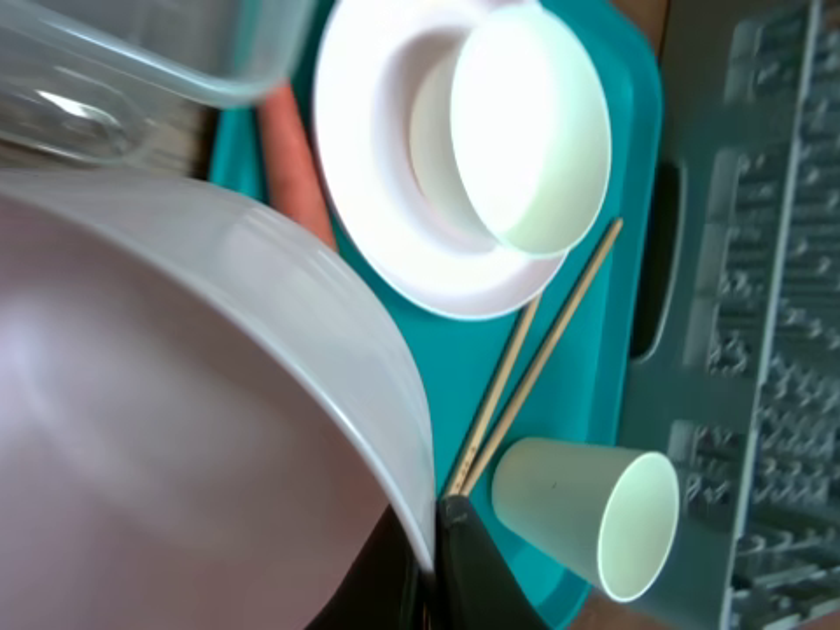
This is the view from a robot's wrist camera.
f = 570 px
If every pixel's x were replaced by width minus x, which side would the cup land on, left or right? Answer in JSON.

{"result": "left"}

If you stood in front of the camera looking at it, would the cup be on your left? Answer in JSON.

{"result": "yes"}

